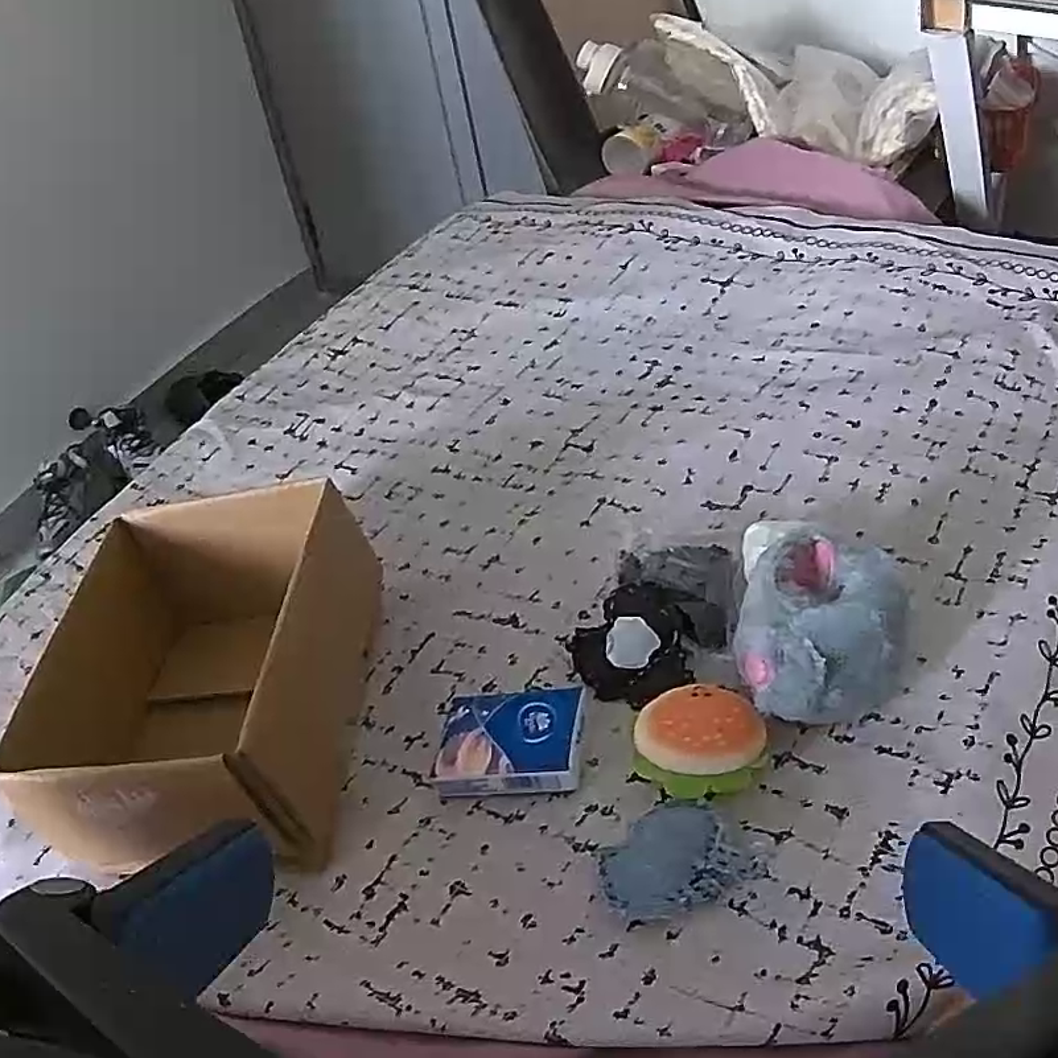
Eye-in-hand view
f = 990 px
If you swept your gaze across the photo from one side edge to the other, which edge, left or right, should you start from to reach the burger-shaped soft toy at [699, 740] as early as possible?
=> right
If the photo were rotated a quarter turn counterclockwise, would the fluffy blue plush toy at [823, 614] end up nearer the bottom or top?
=> top
